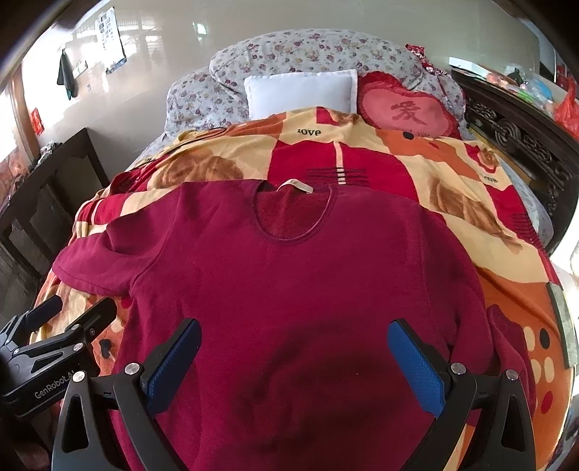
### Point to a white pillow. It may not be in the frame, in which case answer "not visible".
(300, 92)

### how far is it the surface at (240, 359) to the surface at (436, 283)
Just about 20.5 centimeters.

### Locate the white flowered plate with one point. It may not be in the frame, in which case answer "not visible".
not visible

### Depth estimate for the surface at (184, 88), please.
I'd say 65.4 centimeters.

